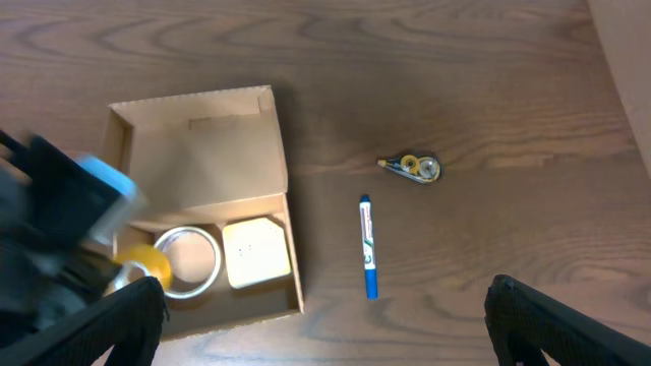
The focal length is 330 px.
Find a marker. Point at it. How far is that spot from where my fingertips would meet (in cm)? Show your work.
Where the fingertips would meet: pixel (321, 302), depth ≈ 9.5 cm
Marker: pixel (364, 202), depth ≈ 47.3 cm
Ahead = object depth − fingertip depth = 47.3 − 9.5 = 37.8 cm
Right of the fingertips ≈ 6.0 cm
Down from the fingertips ≈ -0.4 cm
Straight-line distance = √(ahead² + right² + down²) = √(37.8² + 6.0² + (-0.4)²) = 38.3 cm
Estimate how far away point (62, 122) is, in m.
0.486
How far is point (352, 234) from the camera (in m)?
0.473
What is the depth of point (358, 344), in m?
0.433
